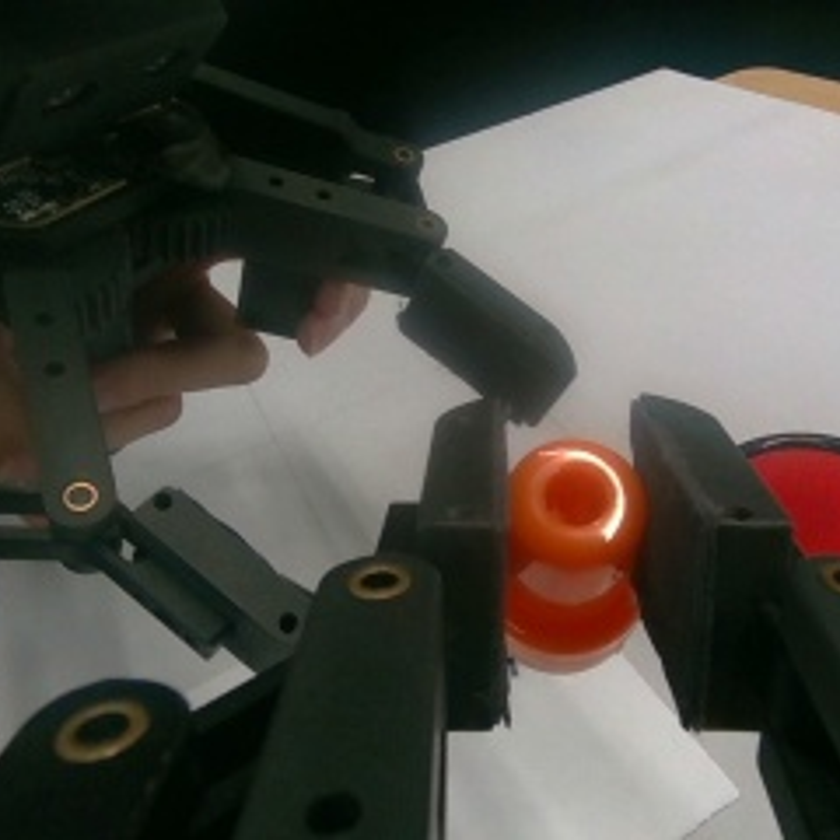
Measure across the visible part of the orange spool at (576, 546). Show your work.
Physical size ≈ 2.9 cm
Edges: (572, 671), (581, 443)
Size in the image = √((581 − 572)² + (671 − 443)²) = 228 px
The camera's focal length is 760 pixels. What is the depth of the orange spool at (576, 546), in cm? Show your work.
Distance from the camera = focal length × physical size ÷ size in the image = 760 × 2.9 ÷ 228 = 9.7 cm
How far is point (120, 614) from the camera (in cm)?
24.2
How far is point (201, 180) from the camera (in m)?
0.142
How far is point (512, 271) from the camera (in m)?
0.377
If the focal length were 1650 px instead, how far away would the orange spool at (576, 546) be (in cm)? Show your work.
Distance from the camera = focal length × physical size ÷ size in the image = 1650 × 2.9 ÷ 228 = 21.0 cm
